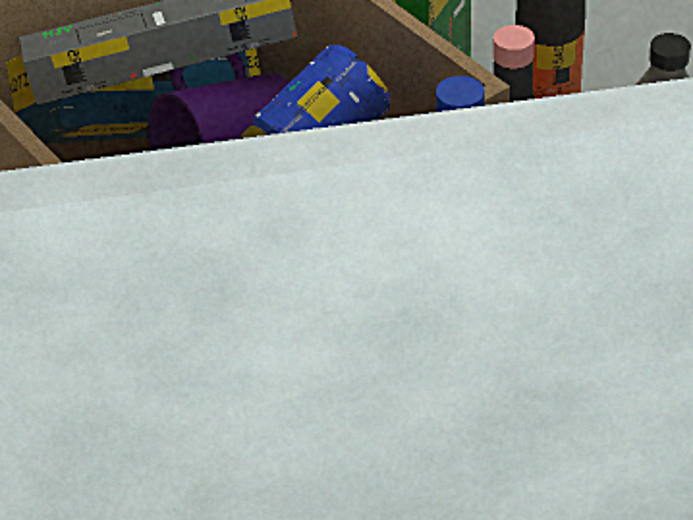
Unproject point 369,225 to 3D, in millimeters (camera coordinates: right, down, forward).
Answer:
(8, -12, 524)

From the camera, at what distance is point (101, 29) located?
1213 mm

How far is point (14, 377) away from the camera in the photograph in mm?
549

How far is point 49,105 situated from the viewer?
1.250 metres

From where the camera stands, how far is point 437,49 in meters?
1.141

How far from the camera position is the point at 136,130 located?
1.320 meters

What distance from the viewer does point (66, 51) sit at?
3.917 ft

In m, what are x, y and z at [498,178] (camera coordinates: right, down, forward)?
(0.051, -0.027, 0.519)

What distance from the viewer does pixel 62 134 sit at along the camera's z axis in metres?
1.275

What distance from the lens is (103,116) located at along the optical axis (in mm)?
1262

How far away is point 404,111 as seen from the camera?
122.6cm
